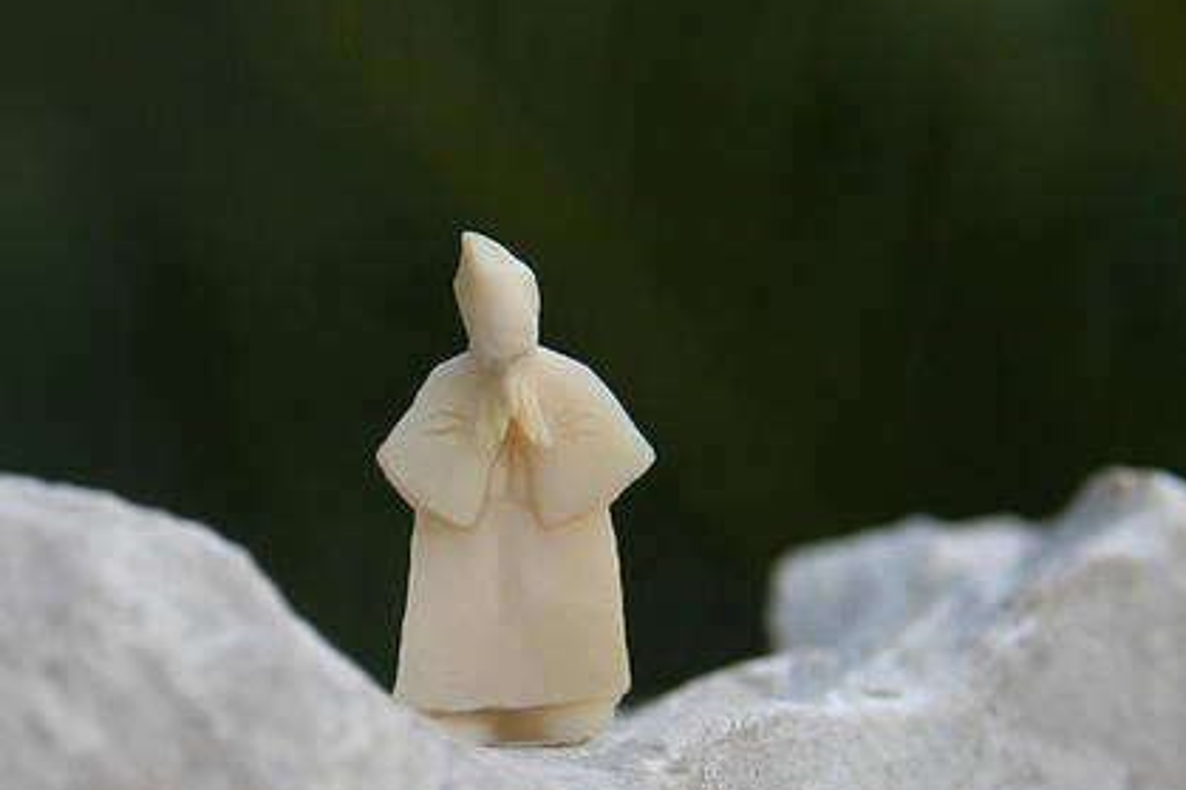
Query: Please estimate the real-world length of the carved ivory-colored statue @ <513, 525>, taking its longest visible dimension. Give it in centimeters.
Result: 2.5 centimeters.
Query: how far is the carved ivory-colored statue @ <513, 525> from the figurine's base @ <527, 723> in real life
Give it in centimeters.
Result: 1.0 centimeters
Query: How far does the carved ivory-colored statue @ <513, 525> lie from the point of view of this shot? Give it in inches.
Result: Roughly 7.5 inches.
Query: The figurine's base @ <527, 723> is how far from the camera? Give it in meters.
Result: 0.192 meters from the camera.
